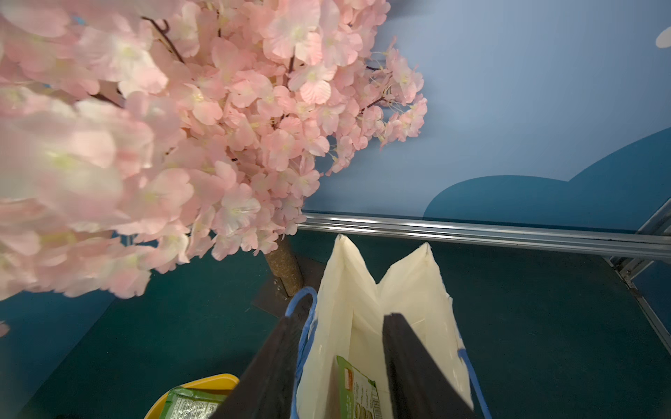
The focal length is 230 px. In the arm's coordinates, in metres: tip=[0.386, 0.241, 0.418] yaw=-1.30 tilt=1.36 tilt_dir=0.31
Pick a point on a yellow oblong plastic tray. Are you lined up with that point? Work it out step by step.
Yellow oblong plastic tray: pixel (224, 381)
Where the gripper would land if it went straight down: below the image
Gap right in the image ≈ -0.242 m
Gap up in the image ≈ 0.083 m
Image right, in the arm's axes = (cos(yaw), sin(yaw)) = (cos(-1.30), sin(-1.30)) = (0.267, -0.964)
Image up, in the arm's axes = (-sin(yaw), cos(yaw)) = (0.964, 0.267)
Move = gap right × image right + gap up × image up = -0.242 × (0.267, -0.964) + 0.083 × (0.964, 0.267) = (0.015, 0.255) m
New position = tip + move = (0.386, 0.241) + (0.015, 0.255) = (0.401, 0.496) m
Length of the move = √(0.015² + 0.255²) = 0.255 m
Lined up (within 0.02 m)? 0.255 ≥ 0.02, so no
